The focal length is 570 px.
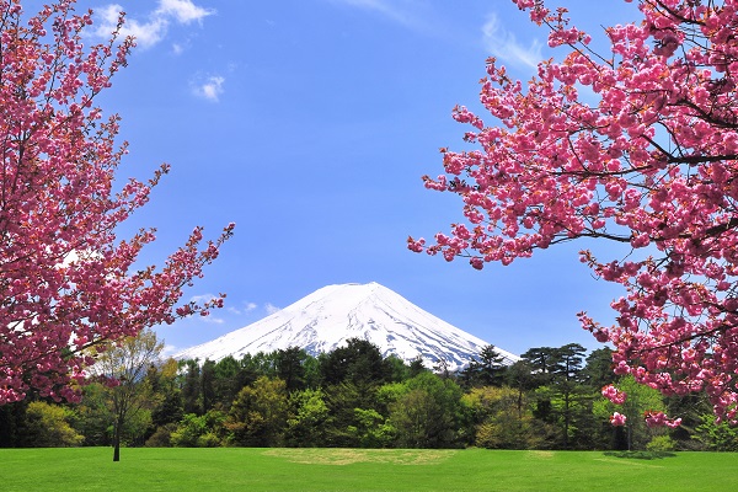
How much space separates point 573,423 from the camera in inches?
2109

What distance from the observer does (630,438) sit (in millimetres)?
46594

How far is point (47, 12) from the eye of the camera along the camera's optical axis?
28.2 ft

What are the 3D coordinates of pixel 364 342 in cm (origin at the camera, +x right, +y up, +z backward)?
(-47, -1046, -6212)

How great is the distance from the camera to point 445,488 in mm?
23891

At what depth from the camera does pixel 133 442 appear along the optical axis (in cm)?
5712

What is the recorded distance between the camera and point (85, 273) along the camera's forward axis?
8859 millimetres

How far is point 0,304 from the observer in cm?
829

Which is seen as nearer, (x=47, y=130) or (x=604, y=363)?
(x=47, y=130)

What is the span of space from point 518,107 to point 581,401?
51970 millimetres

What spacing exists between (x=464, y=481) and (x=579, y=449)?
1158 inches

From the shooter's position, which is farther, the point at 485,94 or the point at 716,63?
the point at 485,94

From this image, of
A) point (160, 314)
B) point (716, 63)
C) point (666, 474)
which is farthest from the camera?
point (666, 474)

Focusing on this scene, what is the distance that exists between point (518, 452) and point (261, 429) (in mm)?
22748

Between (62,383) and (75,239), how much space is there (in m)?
2.49

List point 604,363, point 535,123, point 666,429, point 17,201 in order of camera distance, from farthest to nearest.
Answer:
point 604,363
point 666,429
point 17,201
point 535,123

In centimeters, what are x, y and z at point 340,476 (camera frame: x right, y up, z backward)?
(-144, -1148, -2855)

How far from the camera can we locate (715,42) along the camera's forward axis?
483 cm

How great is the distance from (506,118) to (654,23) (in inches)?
95.9

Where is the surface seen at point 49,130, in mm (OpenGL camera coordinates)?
(-4456, 1606, -8008)

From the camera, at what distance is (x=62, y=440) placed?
49.1 m

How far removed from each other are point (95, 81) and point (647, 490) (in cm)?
2401

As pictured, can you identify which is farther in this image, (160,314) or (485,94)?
(160,314)
